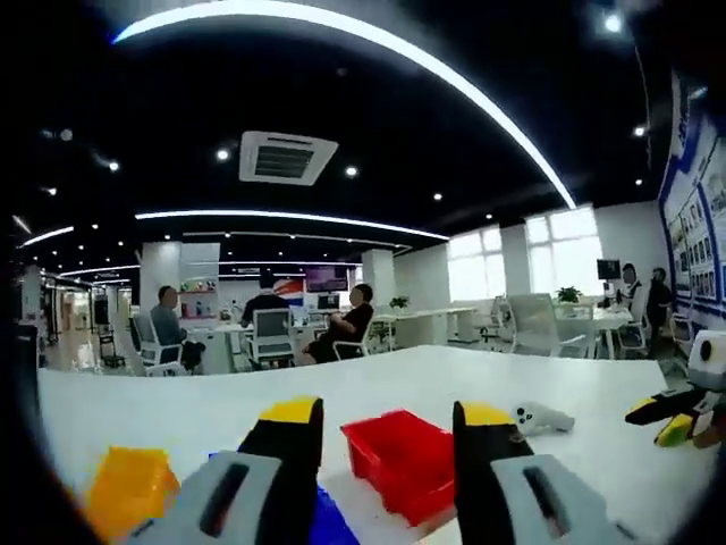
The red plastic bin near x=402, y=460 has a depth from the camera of 30.5 centimeters.
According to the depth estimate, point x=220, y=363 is 238.3 centimeters from the camera.
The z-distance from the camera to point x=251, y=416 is 45.3 centimeters.
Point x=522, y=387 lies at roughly 53.3 centimeters from the camera.
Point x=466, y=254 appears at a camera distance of 517.7 centimeters.
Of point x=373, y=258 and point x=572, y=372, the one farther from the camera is point x=373, y=258.
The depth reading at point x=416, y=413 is 48.8 centimeters.
